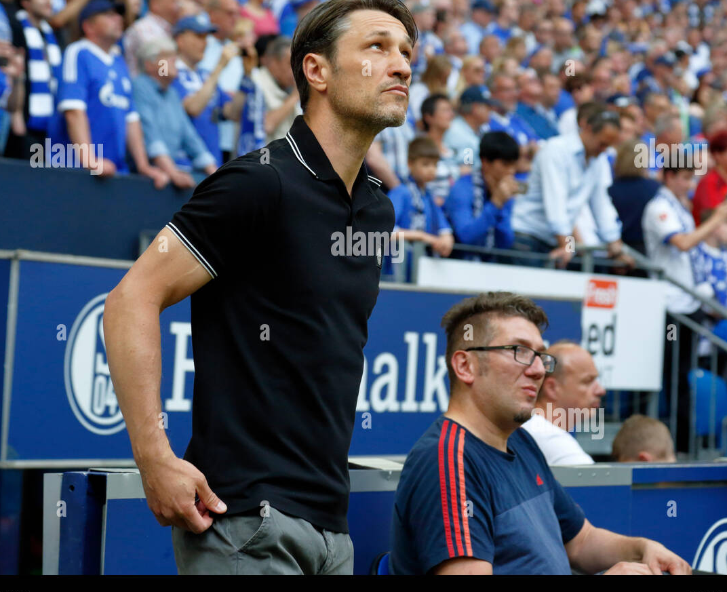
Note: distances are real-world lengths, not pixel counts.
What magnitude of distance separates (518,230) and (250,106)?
215 centimetres

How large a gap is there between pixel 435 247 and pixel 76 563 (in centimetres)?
455

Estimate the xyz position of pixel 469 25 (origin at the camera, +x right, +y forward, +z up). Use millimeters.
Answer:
(1175, 12893, 2995)

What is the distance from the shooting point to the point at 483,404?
147 inches

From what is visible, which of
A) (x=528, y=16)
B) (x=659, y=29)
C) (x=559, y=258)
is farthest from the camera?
(x=659, y=29)

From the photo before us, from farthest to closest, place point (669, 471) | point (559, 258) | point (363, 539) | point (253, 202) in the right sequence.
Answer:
point (559, 258), point (669, 471), point (363, 539), point (253, 202)

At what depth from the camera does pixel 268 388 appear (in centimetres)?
249

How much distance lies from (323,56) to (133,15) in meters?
6.15

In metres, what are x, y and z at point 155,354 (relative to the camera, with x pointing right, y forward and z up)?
(-0.43, 2.40, -0.12)

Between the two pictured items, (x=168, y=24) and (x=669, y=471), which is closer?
(x=669, y=471)

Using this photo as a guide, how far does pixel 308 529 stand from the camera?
8.23 ft

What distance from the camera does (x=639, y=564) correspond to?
370 centimetres

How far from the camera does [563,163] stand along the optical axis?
28.1 ft

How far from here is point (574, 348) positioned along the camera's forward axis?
5.61 metres

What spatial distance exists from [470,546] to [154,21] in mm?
6301

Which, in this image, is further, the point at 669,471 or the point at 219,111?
the point at 219,111

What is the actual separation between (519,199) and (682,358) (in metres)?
1.68

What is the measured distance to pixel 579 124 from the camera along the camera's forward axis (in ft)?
29.3

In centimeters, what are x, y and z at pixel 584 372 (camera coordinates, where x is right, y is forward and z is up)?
(104, 550, -36)

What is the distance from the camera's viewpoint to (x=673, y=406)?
843cm

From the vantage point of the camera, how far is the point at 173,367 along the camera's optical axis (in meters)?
5.64

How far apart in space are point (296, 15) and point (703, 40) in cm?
888

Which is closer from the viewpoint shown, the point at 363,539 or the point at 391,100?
the point at 391,100
